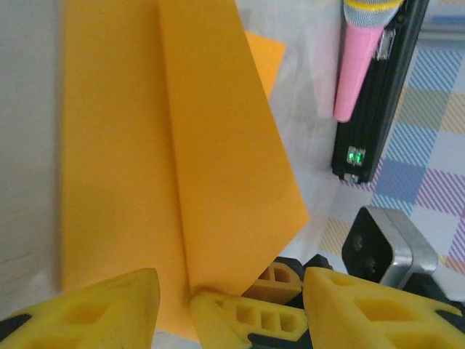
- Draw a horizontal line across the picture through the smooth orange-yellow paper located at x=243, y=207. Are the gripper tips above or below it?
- In the picture, the gripper tips are below the smooth orange-yellow paper located at x=243, y=207.
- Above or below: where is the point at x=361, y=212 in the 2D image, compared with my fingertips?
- In the 2D image, the point at x=361, y=212 is above the fingertips.
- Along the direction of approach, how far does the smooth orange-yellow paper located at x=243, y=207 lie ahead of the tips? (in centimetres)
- About 3.3 centimetres along the axis.
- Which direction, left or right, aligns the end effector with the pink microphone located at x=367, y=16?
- Looks like right.
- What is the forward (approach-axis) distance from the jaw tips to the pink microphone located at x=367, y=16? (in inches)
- I'd say 8.9 inches.
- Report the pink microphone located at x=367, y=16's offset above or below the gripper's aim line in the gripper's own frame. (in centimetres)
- Move the gripper 9.0 centimetres up.
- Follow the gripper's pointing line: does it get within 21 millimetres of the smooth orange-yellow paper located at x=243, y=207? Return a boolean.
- true
